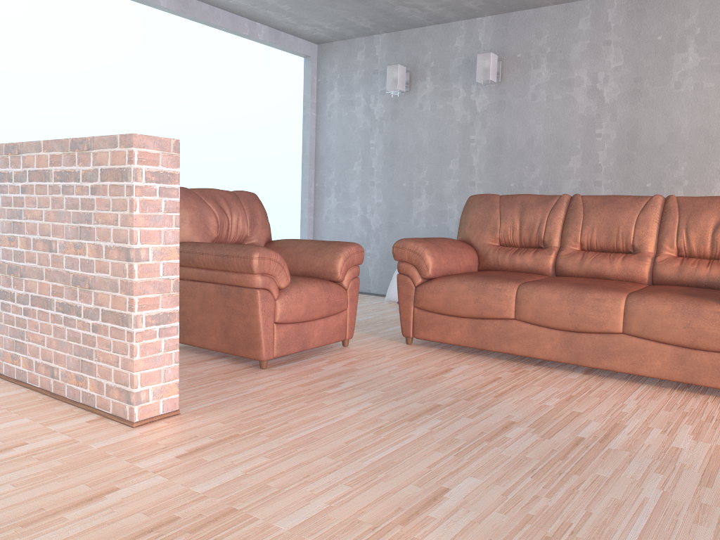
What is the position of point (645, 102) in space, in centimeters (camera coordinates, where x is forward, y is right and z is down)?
(456, 209, -123)

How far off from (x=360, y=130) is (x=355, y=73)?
553 mm

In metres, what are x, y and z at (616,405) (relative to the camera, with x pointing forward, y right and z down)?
(2.73, 1.13, 0.59)

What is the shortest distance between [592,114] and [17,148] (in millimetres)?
3935

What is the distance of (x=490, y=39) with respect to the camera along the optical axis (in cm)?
522

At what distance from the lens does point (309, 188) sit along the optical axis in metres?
6.36

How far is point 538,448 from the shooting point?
2.19 m

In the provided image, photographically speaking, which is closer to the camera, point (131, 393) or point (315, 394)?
point (131, 393)

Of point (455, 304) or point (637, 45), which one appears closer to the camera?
point (455, 304)

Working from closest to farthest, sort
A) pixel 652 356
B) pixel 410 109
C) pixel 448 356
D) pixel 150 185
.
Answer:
pixel 150 185
pixel 652 356
pixel 448 356
pixel 410 109

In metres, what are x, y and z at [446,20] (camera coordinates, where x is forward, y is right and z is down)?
(5.36, 0.74, -2.15)

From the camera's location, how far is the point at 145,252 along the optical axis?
7.40 ft

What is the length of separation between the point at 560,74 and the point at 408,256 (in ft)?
7.38

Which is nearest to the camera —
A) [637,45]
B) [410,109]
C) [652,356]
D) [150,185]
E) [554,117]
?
[150,185]

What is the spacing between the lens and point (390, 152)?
5.86 metres

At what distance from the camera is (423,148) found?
223 inches

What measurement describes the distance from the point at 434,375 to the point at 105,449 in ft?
5.31

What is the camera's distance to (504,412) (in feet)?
8.48

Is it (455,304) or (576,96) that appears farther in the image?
(576,96)

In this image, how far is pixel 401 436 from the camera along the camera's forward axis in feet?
7.45

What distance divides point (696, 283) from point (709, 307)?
595 mm

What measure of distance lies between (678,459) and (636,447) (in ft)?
0.46

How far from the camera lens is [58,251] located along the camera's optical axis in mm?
2505
